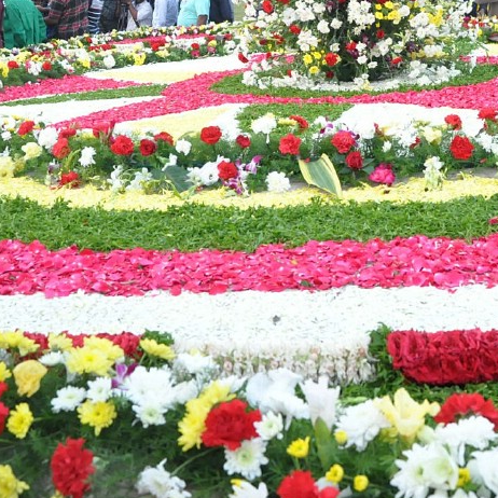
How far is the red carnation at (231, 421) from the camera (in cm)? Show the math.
Opposite edges: (205, 419), (261, 419)
Real size ~ 12.1 cm
Apparent size = 261 - 205 = 56 px
Focal length ~ 910 px
Distance = focal length * real size / apparent size = 910 * 12.1 / 56 = 196.6 cm
